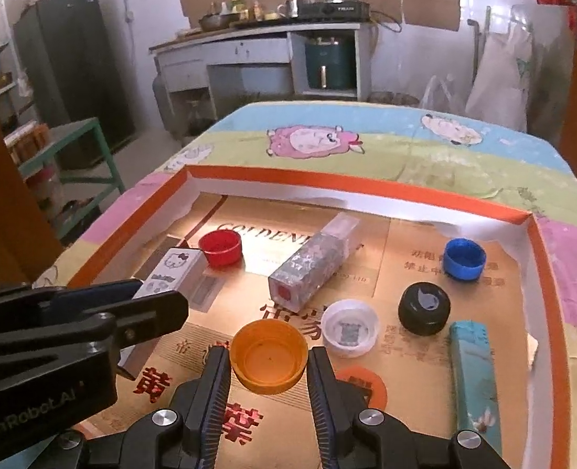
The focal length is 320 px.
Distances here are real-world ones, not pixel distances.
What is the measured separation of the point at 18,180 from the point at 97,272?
133 mm

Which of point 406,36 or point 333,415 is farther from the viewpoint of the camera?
point 406,36

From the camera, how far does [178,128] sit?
1.975 m

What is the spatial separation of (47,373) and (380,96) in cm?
191.5

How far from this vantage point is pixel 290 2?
62.75 inches

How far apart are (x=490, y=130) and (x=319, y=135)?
0.263 m

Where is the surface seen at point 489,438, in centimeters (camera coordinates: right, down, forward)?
(9.2, 8.7, 10.3)

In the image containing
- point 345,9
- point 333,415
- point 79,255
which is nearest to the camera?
point 333,415

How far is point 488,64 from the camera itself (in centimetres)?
104.4

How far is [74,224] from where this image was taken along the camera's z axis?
1.337 meters

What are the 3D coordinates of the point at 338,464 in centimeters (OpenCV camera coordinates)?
(1.3, 5.5, 6.3)

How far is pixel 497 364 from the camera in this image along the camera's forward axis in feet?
0.455

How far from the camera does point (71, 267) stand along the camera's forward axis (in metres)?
0.240

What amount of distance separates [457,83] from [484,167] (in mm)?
1651

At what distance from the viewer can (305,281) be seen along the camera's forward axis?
0.176 meters

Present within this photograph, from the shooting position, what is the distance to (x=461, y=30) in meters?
1.376

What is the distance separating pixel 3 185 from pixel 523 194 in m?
0.494

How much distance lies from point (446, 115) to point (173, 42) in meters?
1.665

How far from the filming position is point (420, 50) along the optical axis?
1.532 meters

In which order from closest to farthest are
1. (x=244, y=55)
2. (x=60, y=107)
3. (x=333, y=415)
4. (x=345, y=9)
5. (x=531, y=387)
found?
1. (x=333, y=415)
2. (x=531, y=387)
3. (x=345, y=9)
4. (x=244, y=55)
5. (x=60, y=107)

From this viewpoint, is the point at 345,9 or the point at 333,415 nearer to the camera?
the point at 333,415

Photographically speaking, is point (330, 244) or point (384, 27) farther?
point (384, 27)

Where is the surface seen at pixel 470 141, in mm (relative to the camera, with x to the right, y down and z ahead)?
(239, -128, 367)
